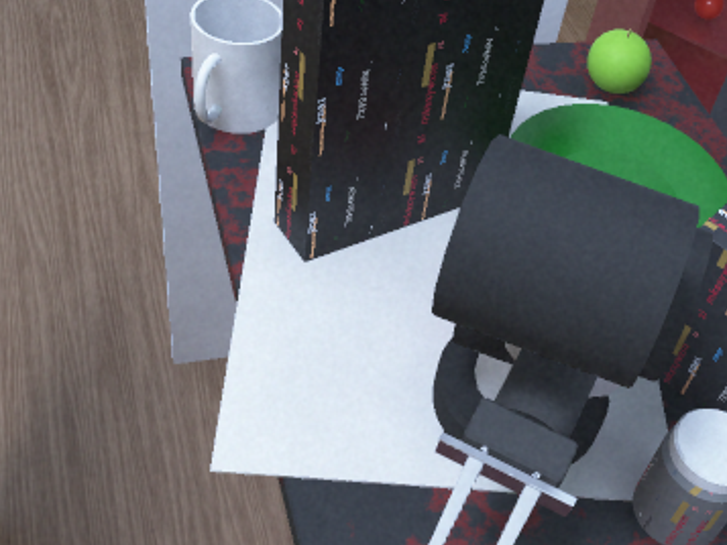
[INFO] the jar at (697, 478) depth estimate: 66.6 centimeters
[INFO] distance from the jar at (697, 478) to the mug at (237, 66): 55.4 centimeters
[INFO] closer: point (552, 167) or the mug at (237, 66): point (552, 167)
[INFO] camera range to point (261, 139): 100.8 centimeters
[INFO] distance from camera to point (459, 167): 92.1 centimeters
[INFO] point (644, 426) depth value: 80.8 centimeters
[INFO] depth order point (713, 190) vs point (214, 267) - farther: point (214, 267)
[INFO] 3D dist point (552, 167) to point (644, 426): 36.4 centimeters
